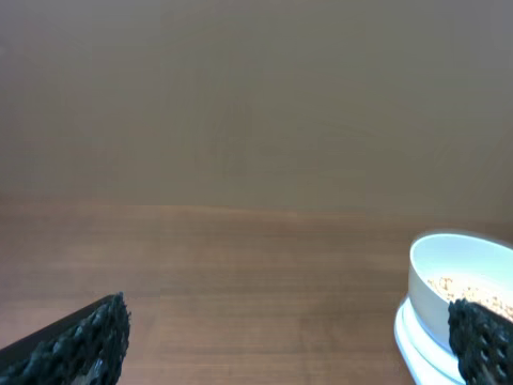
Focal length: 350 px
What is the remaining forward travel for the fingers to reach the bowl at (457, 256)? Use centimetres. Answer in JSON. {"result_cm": 27.4}
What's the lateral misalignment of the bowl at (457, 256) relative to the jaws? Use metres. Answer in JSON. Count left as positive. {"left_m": -0.195}
